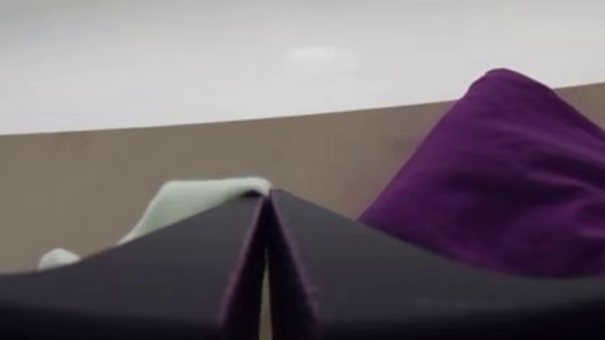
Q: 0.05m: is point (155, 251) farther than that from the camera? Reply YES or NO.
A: YES
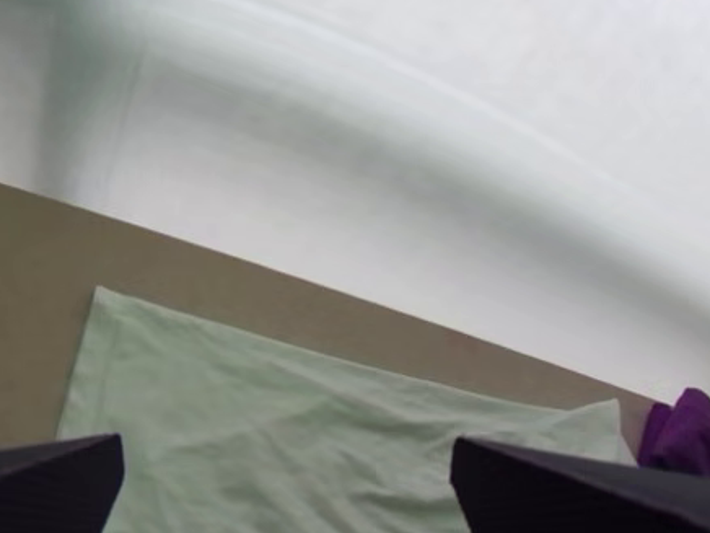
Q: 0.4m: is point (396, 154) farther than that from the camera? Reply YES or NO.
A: YES
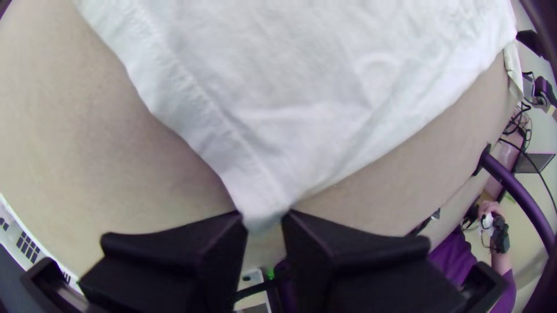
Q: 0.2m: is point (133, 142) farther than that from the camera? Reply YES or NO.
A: NO
